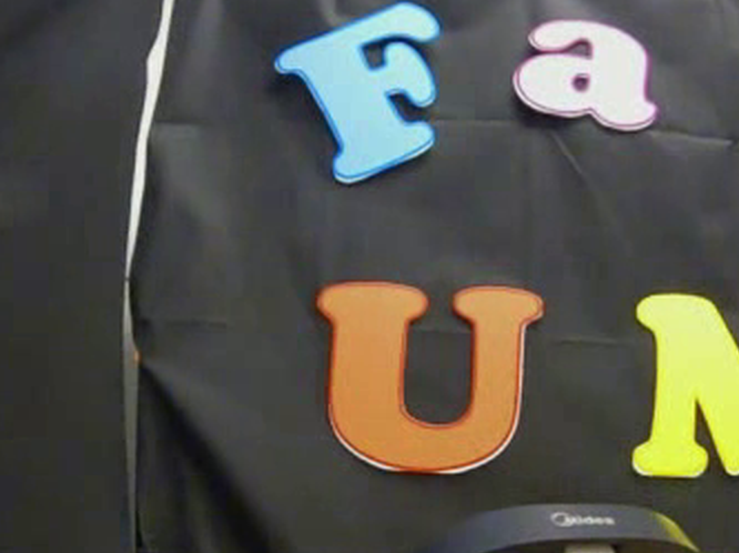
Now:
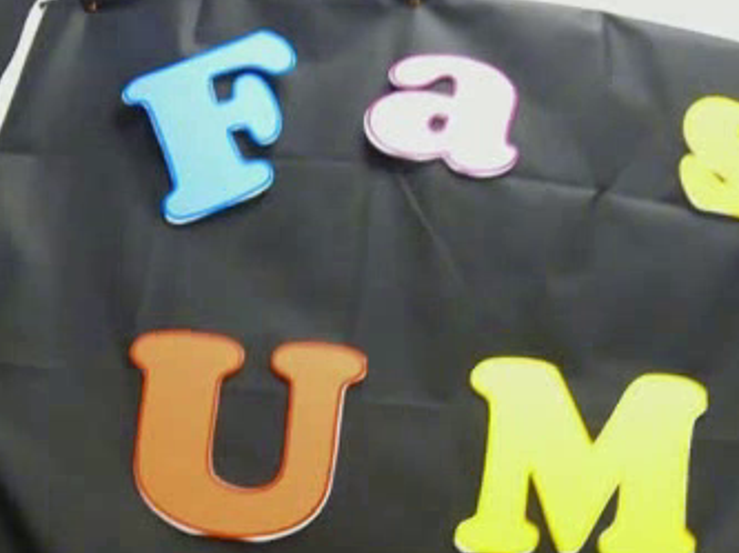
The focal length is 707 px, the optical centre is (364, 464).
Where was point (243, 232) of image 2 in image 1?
[409, 188]
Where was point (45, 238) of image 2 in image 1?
[217, 202]
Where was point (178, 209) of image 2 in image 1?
[347, 169]
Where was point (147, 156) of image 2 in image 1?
[309, 121]
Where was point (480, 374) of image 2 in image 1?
[645, 310]
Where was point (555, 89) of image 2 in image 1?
[681, 50]
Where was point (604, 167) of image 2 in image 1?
[734, 119]
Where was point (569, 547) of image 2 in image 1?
[735, 466]
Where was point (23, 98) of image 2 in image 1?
[173, 71]
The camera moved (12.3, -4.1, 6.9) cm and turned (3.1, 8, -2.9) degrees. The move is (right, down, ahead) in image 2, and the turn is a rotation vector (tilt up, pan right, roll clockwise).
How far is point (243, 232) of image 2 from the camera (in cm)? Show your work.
Match in image 1: (409, 188)
Lens distortion: too large to triangulate
Depth by eye: about 92.4 cm
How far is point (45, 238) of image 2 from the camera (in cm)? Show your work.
Match in image 1: (217, 202)
Lens distortion: too large to triangulate
Depth by eye: about 90.6 cm
